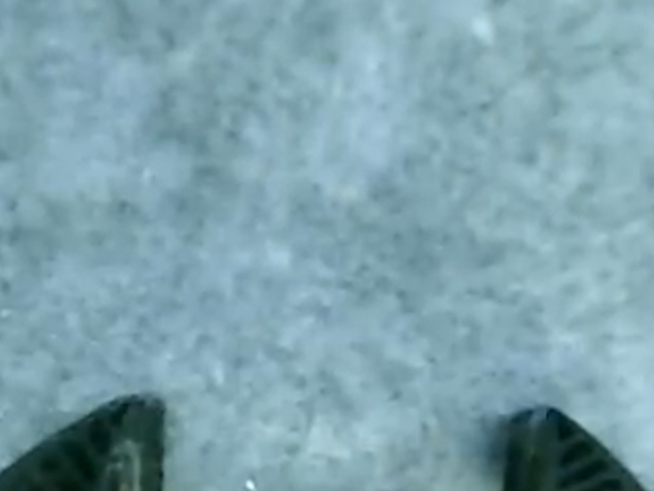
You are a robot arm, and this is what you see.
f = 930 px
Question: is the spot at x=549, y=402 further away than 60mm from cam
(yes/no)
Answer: Yes.

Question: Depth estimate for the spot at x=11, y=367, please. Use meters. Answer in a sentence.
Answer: The distance between the lens and the spot at x=11, y=367 is 0.124m.

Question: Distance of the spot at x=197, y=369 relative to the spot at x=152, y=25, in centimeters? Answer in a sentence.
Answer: The distance separating the spot at x=152, y=25 and the spot at x=197, y=369 is roughly 4.6cm.

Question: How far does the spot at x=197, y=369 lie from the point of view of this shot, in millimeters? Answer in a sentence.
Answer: From the lens, the spot at x=197, y=369 is about 126mm away.

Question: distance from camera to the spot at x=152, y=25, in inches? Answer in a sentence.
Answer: The spot at x=152, y=25 appears at a camera distance of 4.3in.

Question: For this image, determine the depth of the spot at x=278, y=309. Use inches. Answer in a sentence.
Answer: The spot at x=278, y=309 lies at roughly 4.9in from the camera.

